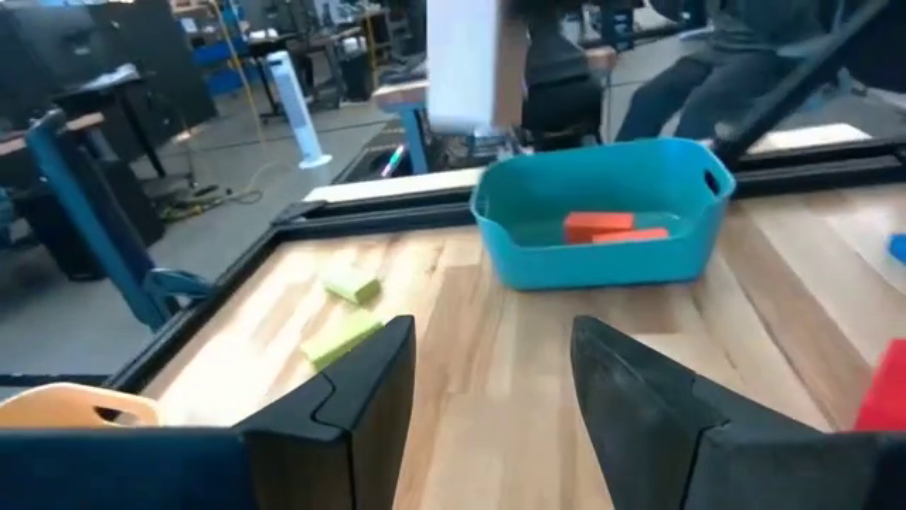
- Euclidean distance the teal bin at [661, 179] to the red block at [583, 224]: 9.5 centimeters
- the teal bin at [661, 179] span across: 18.2 centimeters
